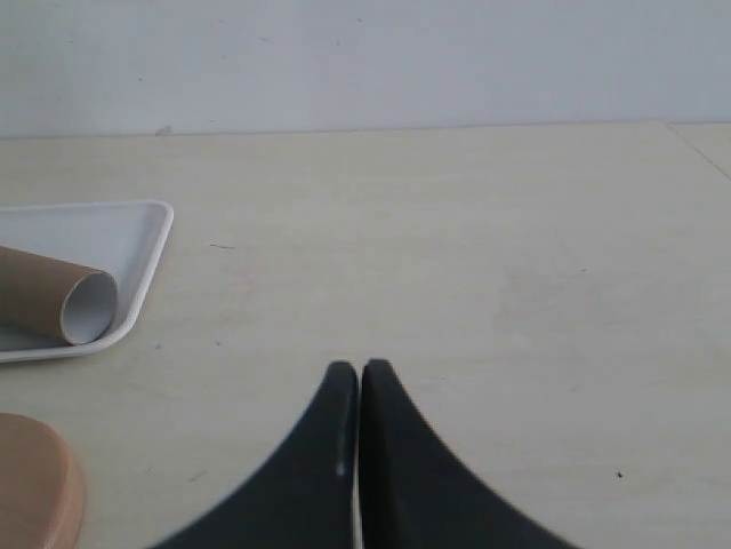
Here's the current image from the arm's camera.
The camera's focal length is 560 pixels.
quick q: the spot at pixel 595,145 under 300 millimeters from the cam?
no
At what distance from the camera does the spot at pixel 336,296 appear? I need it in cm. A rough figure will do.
Roughly 42 centimeters from the viewpoint.
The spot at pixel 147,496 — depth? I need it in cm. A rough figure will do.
The depth is 29 centimeters.
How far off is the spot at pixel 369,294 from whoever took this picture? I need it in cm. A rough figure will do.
That's 42 centimeters.
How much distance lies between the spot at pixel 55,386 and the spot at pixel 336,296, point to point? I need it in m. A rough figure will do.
Close to 0.19 meters.
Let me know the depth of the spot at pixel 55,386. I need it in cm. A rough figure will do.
Maybe 36 centimeters.
